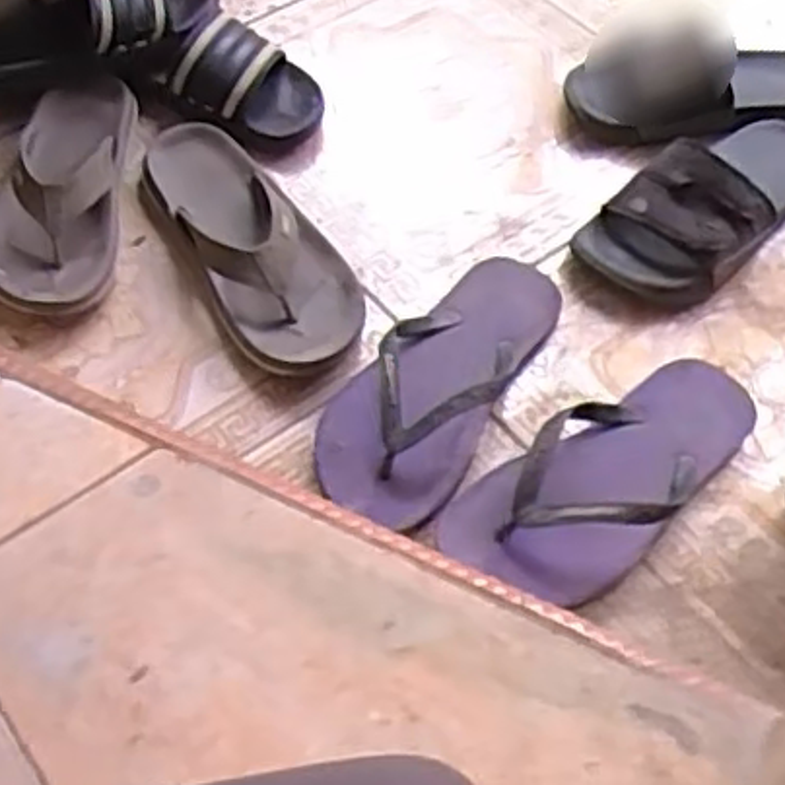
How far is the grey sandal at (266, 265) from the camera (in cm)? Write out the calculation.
Edge pixels: (149, 143), (341, 359)
Actual size: about 23.6 cm
Size in the image = sqrt((341 - 149)^2 + (359 - 143)^2) = 289 px
Focal length: about 1130 px
Distance = focal length * actual size / size in the image = 1130 * 23.6 / 289 = 92.3 cm
